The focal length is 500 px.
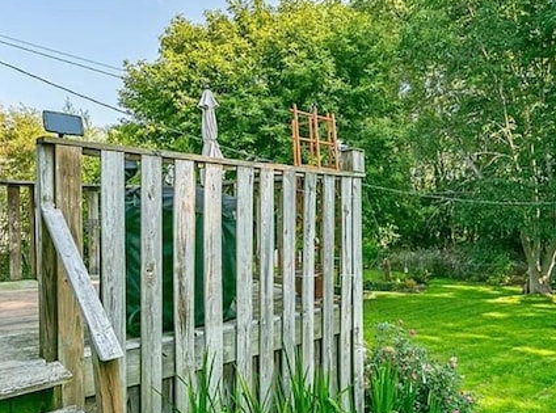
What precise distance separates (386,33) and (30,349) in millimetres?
11638

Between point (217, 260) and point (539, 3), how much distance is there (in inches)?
433

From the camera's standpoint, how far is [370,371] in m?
3.54

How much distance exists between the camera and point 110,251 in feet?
7.23

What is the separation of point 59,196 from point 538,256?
39.3 ft

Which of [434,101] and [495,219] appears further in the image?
[434,101]

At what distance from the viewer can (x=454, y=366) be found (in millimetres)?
3538

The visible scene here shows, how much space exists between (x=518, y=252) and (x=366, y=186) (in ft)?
24.9

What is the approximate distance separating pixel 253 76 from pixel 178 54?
89.4 inches

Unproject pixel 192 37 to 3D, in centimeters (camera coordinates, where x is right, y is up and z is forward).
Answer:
(-205, 404, 1244)

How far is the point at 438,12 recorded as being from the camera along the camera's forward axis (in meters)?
11.1

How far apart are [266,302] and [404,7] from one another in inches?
586

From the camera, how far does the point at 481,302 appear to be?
437 inches

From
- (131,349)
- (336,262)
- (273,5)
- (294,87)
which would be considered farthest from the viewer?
(273,5)

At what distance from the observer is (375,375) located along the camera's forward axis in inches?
128

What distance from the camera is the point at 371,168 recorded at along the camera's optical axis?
10.2 metres

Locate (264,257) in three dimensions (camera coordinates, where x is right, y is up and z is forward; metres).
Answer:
(-0.08, -0.29, 2.86)

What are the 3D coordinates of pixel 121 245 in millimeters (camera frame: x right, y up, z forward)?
(-688, -176, 2235)

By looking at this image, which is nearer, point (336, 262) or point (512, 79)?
point (336, 262)

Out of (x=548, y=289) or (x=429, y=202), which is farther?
(x=429, y=202)

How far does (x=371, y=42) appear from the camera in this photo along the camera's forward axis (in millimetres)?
11005

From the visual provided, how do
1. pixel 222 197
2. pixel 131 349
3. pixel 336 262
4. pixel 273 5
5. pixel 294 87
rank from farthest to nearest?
pixel 273 5 > pixel 294 87 > pixel 336 262 > pixel 222 197 > pixel 131 349

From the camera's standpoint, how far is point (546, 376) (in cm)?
575
